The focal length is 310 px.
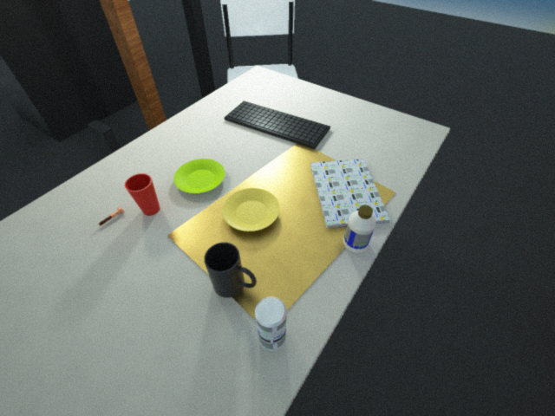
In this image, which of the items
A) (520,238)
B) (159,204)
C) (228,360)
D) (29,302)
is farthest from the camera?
(520,238)

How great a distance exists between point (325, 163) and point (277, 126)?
0.23 meters

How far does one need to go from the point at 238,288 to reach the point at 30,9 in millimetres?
2228

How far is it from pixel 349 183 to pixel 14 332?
2.777ft

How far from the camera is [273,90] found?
4.112 ft

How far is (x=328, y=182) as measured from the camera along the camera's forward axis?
87.9 cm

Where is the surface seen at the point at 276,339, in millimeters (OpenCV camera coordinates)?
(-2, 231, 541)

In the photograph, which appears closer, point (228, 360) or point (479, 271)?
point (228, 360)

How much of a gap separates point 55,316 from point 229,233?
40.3cm

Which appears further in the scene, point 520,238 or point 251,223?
point 520,238

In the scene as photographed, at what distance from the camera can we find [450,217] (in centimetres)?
176.1

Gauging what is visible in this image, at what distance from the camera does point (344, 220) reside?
78.8cm

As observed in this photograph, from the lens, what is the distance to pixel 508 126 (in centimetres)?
233.8

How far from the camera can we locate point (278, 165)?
3.104 ft

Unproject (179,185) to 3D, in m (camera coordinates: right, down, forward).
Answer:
(-0.280, -0.065, 0.874)

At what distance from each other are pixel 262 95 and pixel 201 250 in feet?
2.43

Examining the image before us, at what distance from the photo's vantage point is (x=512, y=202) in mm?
1835

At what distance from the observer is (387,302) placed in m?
1.43

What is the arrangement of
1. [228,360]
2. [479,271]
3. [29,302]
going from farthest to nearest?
[479,271], [29,302], [228,360]

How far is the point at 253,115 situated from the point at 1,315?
0.87 m

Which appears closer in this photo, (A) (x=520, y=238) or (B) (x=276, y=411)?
(B) (x=276, y=411)

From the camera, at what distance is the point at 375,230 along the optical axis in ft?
2.58

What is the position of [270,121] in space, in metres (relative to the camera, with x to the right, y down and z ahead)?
(-0.026, -0.301, 1.073)
